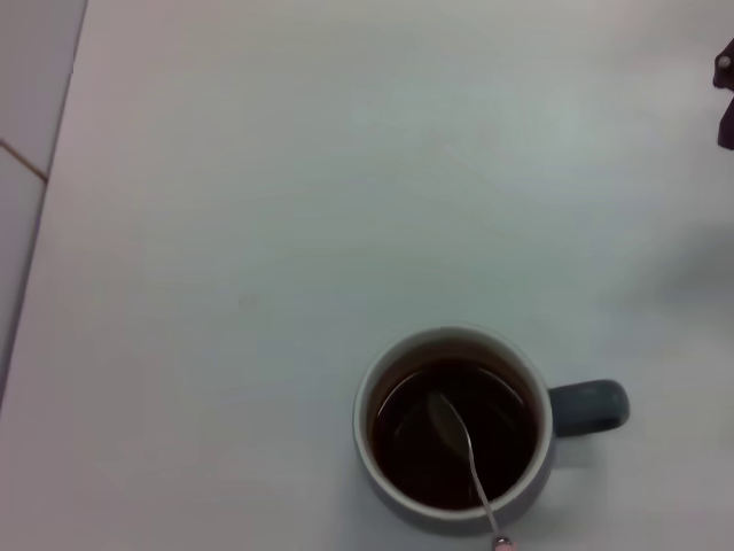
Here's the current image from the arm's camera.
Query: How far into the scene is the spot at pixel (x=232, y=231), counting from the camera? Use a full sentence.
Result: Along the camera's viewing axis, the spot at pixel (x=232, y=231) is 0.421 m out.
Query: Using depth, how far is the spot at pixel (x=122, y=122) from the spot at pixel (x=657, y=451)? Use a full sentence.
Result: A straight line from the spot at pixel (x=122, y=122) to the spot at pixel (x=657, y=451) would be 0.372 m long.
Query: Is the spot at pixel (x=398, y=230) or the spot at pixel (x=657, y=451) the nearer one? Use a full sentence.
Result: For the spot at pixel (x=398, y=230) versus the spot at pixel (x=657, y=451), closer to the camera is the spot at pixel (x=657, y=451).
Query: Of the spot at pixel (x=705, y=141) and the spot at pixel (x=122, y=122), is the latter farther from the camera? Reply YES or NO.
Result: YES.
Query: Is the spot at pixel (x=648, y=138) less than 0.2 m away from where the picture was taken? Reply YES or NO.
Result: NO.
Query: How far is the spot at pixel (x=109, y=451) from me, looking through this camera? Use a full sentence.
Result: The camera sees the spot at pixel (x=109, y=451) at a depth of 0.387 m.
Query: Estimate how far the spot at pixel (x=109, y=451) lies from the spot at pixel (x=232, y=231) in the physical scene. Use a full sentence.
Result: A string stretched from the spot at pixel (x=232, y=231) to the spot at pixel (x=109, y=451) would measure 0.142 m.
